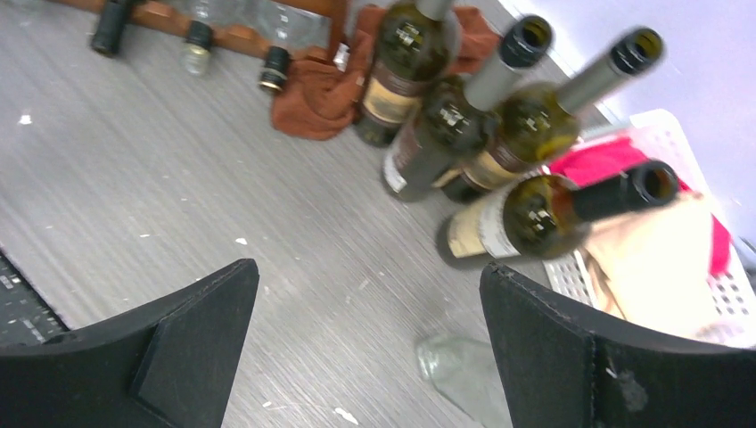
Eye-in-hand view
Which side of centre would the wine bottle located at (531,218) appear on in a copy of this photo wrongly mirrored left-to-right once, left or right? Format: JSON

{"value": "left"}

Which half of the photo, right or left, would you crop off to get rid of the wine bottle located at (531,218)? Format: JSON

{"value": "right"}

